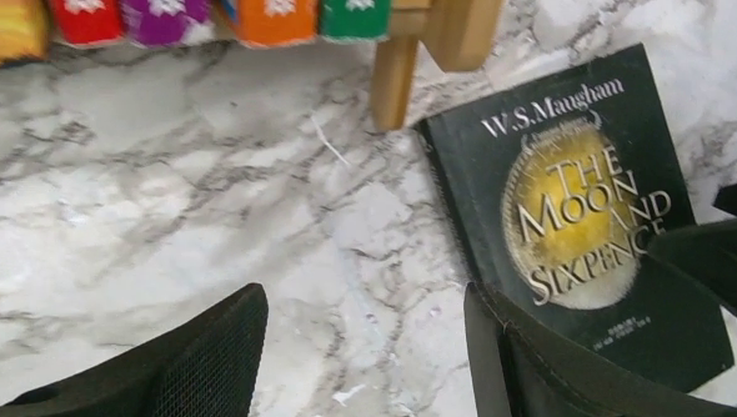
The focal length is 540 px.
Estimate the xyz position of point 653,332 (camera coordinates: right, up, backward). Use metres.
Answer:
(0.175, -0.076, -0.321)

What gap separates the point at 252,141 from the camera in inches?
11.04

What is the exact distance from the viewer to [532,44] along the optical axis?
322 mm

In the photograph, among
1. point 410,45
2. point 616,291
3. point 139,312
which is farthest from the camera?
point 616,291

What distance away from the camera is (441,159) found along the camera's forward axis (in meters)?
0.289

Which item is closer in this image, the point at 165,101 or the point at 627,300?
the point at 165,101

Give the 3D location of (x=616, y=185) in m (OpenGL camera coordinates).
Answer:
(0.147, 0.014, -0.315)

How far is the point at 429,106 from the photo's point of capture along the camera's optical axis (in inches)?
12.00

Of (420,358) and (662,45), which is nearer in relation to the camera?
(420,358)

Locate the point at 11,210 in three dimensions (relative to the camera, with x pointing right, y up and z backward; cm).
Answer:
(-16.3, -0.1, -25.3)

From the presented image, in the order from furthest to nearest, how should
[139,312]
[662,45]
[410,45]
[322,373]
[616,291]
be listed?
[662,45], [616,291], [322,373], [139,312], [410,45]

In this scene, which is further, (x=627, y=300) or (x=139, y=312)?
(x=627, y=300)

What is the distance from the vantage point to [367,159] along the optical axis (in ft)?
0.970

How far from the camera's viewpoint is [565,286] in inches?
12.05

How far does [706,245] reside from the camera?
253mm

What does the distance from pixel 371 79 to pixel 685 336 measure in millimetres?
250

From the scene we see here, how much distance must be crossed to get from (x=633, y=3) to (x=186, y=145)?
0.942 ft

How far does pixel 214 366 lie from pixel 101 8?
4.16 inches

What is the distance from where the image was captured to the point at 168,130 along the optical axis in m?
0.270

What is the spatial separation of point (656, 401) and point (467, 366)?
254mm

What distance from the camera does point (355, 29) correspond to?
17.2 centimetres

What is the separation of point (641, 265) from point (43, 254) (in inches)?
12.73

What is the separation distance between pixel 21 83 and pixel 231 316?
8.12 inches
